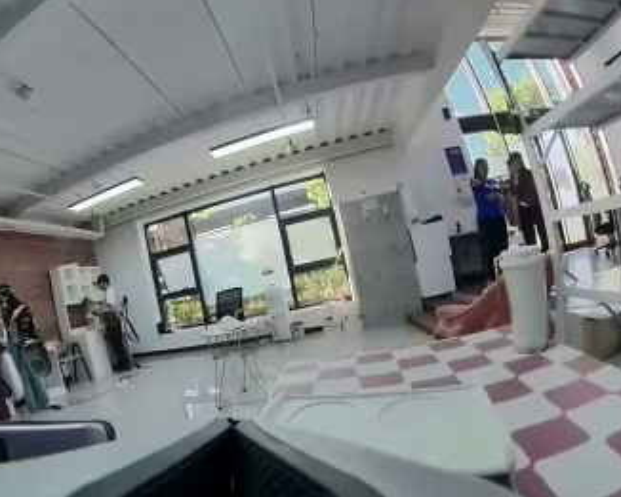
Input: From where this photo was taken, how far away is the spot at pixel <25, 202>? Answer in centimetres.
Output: approximately 277.4cm
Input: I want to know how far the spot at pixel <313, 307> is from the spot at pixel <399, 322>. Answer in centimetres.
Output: approximately 126.6cm
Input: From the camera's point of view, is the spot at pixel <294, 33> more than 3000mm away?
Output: no
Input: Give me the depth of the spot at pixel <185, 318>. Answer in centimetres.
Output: approximately 416.6cm
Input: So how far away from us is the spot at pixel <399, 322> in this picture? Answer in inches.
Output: approximately 161.5in
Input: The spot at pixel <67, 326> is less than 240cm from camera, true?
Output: no
